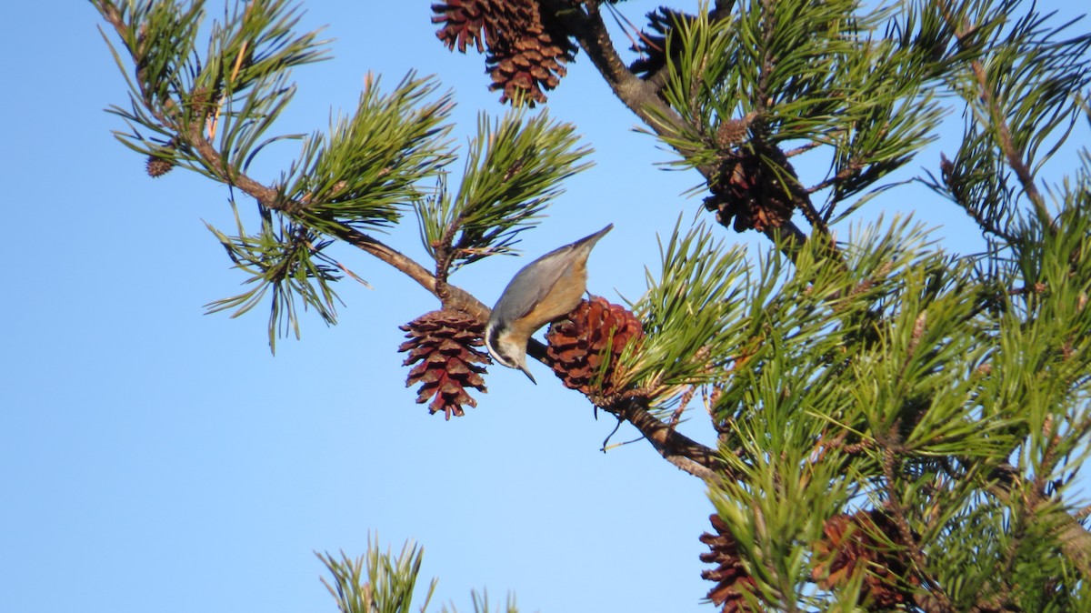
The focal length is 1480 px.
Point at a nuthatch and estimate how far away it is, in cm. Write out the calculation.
Position in the image: (538, 300)
Endpoints: (492, 356), (610, 224)
Span in the image = sqrt((610 - 492)^2 + (356 - 224)^2) = 177 px
Actual span: about 9.6 cm
Distance = focal length * actual span / span in the image = 1480 * 9.6 / 177 = 80.3 cm
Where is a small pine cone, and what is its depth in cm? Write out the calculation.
Position in the image: (445, 359)
Endpoints: (438, 311), (449, 417)
Span in the image = sqrt((449 - 438)^2 + (417 - 311)^2) = 107 px
Actual span: about 5.4 cm
Distance = focal length * actual span / span in the image = 1480 * 5.4 / 107 = 74.7 cm
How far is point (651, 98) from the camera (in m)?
0.742
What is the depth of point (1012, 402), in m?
0.587
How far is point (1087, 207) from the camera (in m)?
0.630
